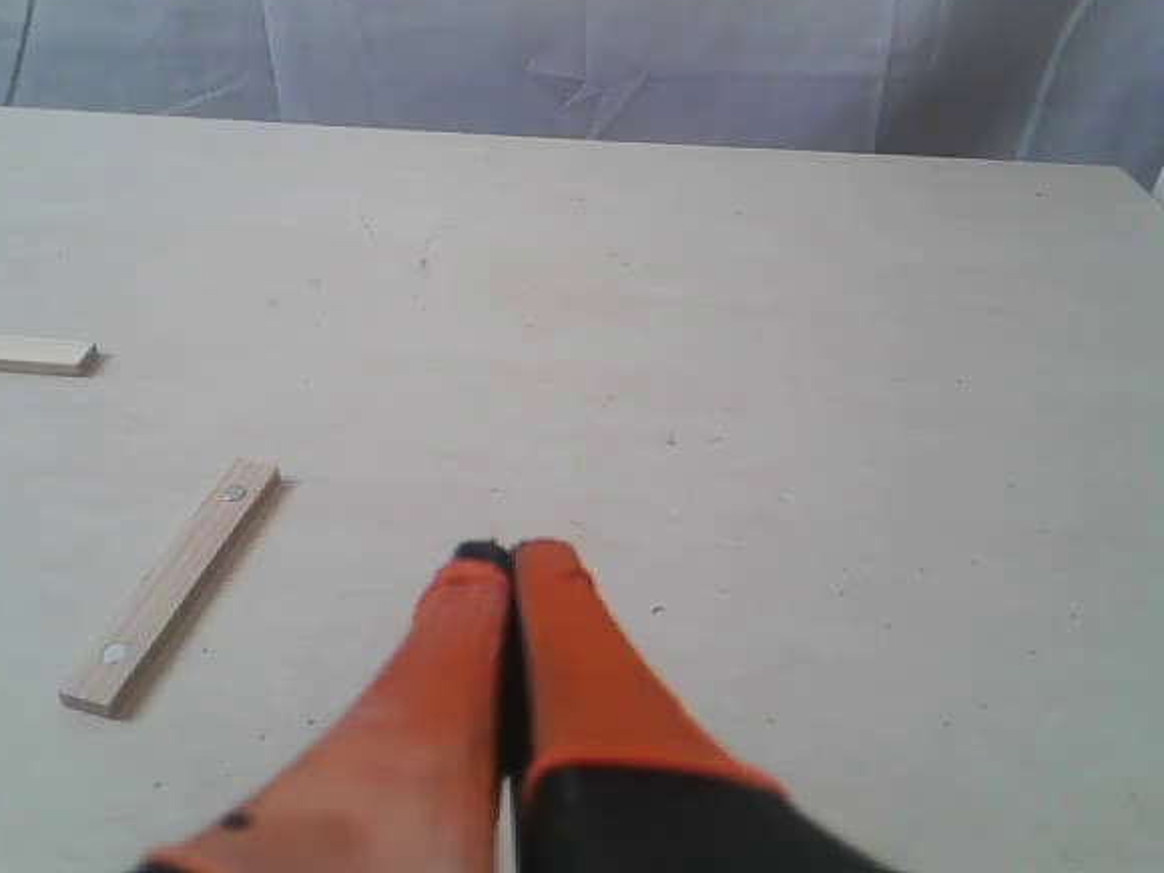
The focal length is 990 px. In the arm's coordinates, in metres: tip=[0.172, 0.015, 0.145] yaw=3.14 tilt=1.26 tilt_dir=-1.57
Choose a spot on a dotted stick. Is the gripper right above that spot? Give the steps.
Dotted stick: pixel (173, 587)
Where the gripper would land: below the picture
Offset right in the picture ≈ -0.114 m
Offset up in the picture ≈ 0.144 m
Picture right, in the arm's axes = (cos(yaw), sin(yaw)) = (cos(3.14), sin(3.14)) = (-1.000, 0.002)
Picture up, in the arm's axes = (-sin(yaw), cos(yaw)) = (-0.002, -1.000)
Move = offset right * picture right + offset up * picture up = -0.114 * (-1.000, 0.002) + 0.144 * (-0.002, -1.000) = (0.114, -0.144) m
Target = tip + move = (0.172, 0.015) + (0.114, -0.144) = (0.286, -0.129) m
Length of the move = sqrt(0.114^2 + (-0.144)^2) = 0.184 m
Lined up (within 0.02 m)? 0.184 >= 0.02, so no
